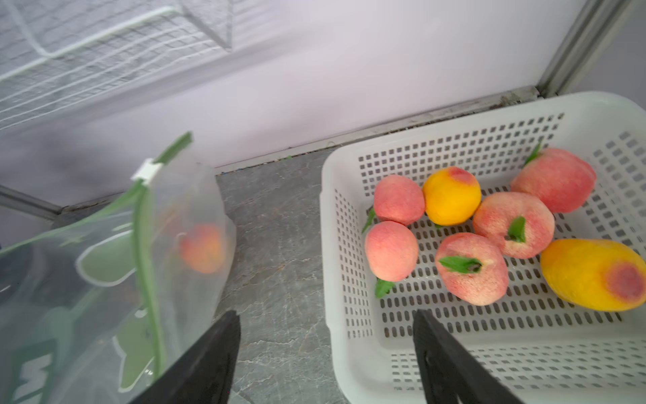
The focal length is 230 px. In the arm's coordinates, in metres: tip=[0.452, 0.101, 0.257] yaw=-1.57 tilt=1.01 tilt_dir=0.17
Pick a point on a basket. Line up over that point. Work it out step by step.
Basket: pixel (344, 244)
Going straight down, the gripper lands at: (373, 334)
Error right in the image ≈ -0.021 m
Error up in the image ≈ 0.092 m
Image right, in the arm's axes = (cos(yaw), sin(yaw)) = (cos(-1.57), sin(-1.57)) = (0.001, -1.000)
Image up, in the arm's axes = (-sin(yaw), cos(yaw)) = (1.000, 0.001)
Move = error right × image right + error up × image up = -0.021 × (0.001, -1.000) + 0.092 × (1.000, 0.001) = (0.092, 0.021) m
Goal = tip + move = (0.452, 0.101) + (0.092, 0.021) = (0.544, 0.122) m
Distance to move = √(0.092² + 0.021²) = 0.094 m
Lined up already (within 0.02 m)? 0.094 ≥ 0.02, so no
